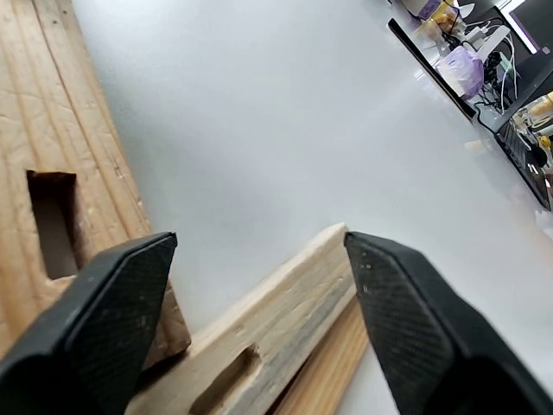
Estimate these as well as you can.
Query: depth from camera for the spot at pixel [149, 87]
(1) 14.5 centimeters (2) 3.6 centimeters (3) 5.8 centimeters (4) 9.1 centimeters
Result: 1
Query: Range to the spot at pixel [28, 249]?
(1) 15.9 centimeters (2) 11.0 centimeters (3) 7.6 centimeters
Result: 3
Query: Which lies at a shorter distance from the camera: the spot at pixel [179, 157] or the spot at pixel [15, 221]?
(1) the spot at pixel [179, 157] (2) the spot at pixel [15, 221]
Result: 2
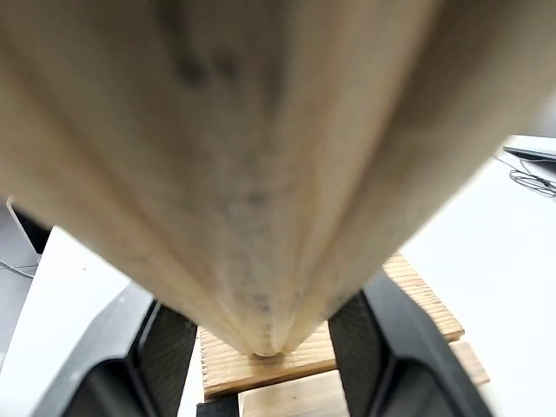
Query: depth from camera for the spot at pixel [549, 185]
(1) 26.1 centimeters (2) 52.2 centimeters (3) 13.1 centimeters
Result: 2
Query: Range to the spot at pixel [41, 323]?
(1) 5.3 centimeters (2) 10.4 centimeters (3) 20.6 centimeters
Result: 3
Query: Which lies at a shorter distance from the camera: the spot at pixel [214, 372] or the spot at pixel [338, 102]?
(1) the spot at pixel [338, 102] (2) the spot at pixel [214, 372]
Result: 1
